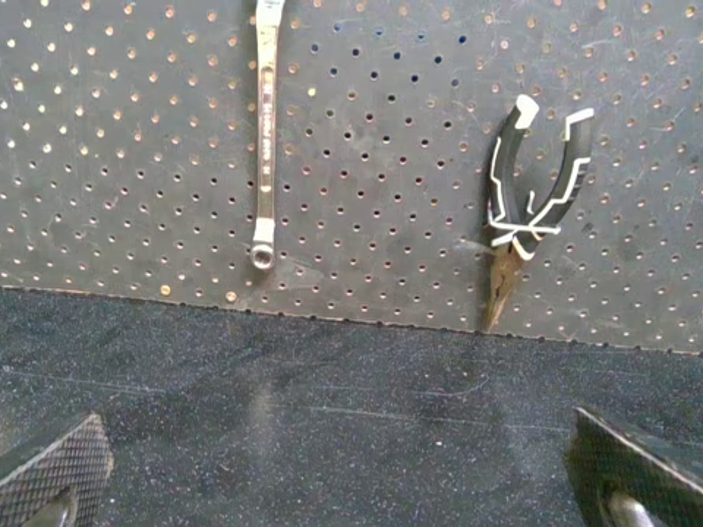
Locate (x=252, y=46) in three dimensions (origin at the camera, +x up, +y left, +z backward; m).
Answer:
(0.137, 0.062, -0.295)

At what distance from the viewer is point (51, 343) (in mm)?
322

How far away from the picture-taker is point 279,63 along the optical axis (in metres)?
0.300

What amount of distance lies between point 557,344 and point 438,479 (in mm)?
173

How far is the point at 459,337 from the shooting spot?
14.85 inches

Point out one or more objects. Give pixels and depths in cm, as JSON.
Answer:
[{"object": "wrench", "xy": [264, 133], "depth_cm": 30.9}]

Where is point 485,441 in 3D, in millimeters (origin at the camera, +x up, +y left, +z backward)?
(-108, -81, -291)

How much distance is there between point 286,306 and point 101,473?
0.282 metres

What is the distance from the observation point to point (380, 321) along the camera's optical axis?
0.382 meters

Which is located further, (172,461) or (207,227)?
(207,227)

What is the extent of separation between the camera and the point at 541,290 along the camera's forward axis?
367 millimetres

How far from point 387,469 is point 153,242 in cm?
23.3

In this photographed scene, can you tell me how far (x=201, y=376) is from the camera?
12.24 inches

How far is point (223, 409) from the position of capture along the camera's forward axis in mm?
291

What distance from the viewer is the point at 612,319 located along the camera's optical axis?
0.378m

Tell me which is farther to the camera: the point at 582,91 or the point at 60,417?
the point at 582,91

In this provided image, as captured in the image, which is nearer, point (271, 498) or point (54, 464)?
point (54, 464)

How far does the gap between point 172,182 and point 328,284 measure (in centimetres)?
13.8
